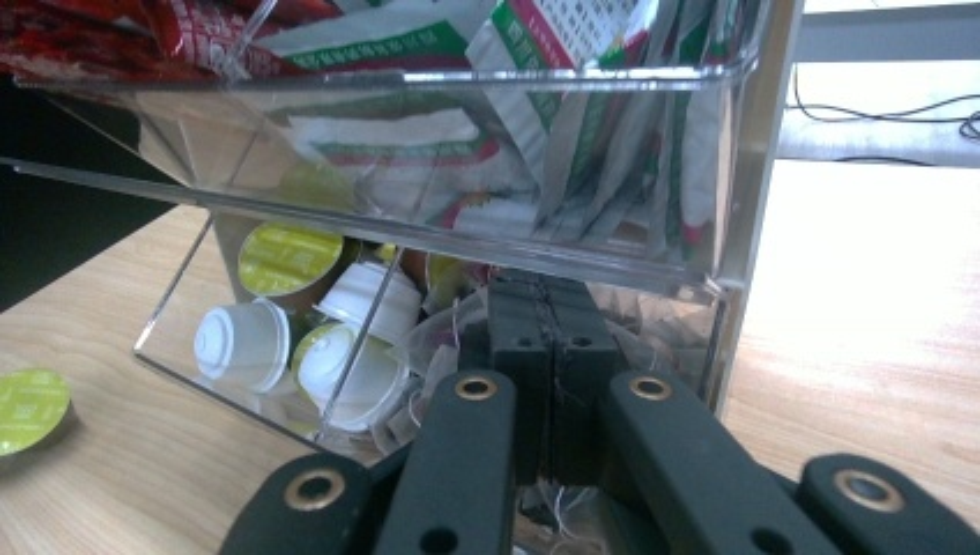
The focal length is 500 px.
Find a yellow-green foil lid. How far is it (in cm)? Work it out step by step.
Pixel: (35, 398)
Opposite edges: (34, 368), (34, 445)
Size in the image = 445 − 368 = 77 px
Physical size ≈ 4.9 cm
Distance = focal length × physical size ÷ size in the image = 500 × 4.9 ÷ 77 = 31.8 cm
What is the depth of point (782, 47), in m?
0.109
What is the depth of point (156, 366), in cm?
24.0
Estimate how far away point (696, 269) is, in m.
0.144
